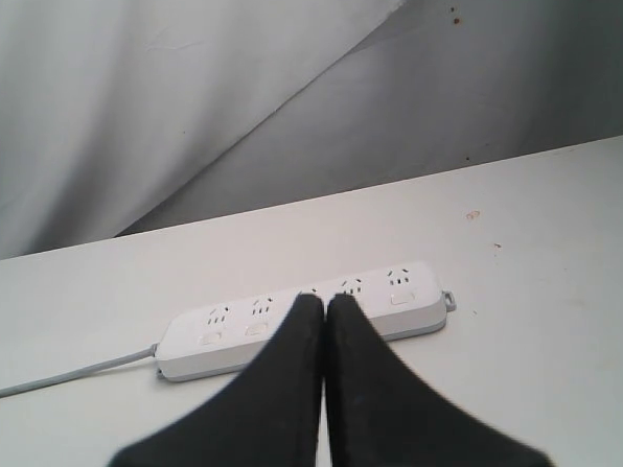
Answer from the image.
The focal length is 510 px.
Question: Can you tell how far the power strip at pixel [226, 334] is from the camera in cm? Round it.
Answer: The power strip at pixel [226, 334] sits about 44 centimetres away.

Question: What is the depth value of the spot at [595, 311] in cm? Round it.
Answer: It's about 38 centimetres away.

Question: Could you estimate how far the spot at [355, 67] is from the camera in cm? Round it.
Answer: Maybe 82 centimetres.

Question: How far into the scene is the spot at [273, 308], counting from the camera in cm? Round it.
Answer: Looks like 45 centimetres.

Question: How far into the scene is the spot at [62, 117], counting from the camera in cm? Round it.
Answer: Estimated at 89 centimetres.

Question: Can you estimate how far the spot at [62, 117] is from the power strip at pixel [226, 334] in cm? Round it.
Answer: Estimated: 64 centimetres.

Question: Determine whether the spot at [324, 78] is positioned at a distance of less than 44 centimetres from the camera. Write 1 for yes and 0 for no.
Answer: 0

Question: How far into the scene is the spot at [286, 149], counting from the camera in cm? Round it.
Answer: Estimated at 91 centimetres.

